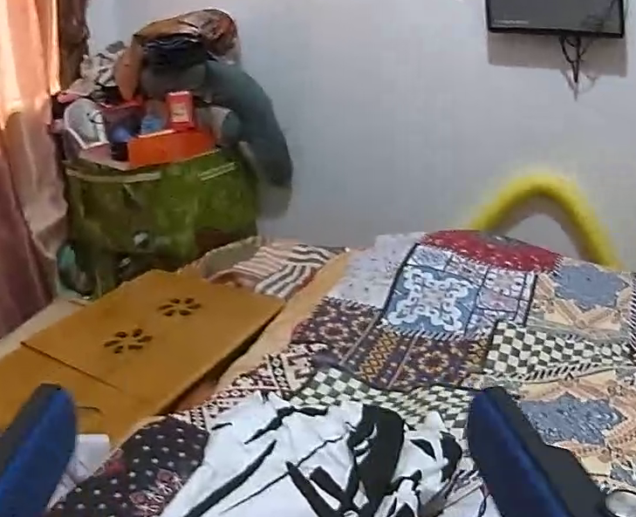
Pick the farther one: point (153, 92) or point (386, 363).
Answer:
point (153, 92)
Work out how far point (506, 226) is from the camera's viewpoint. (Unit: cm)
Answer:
159.3 cm
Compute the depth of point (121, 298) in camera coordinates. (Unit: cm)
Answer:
97.6 cm
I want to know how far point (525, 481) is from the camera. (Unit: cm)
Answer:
9.3 cm
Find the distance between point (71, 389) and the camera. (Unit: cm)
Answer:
71.0 cm
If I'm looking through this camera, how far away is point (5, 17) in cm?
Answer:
154.1 cm
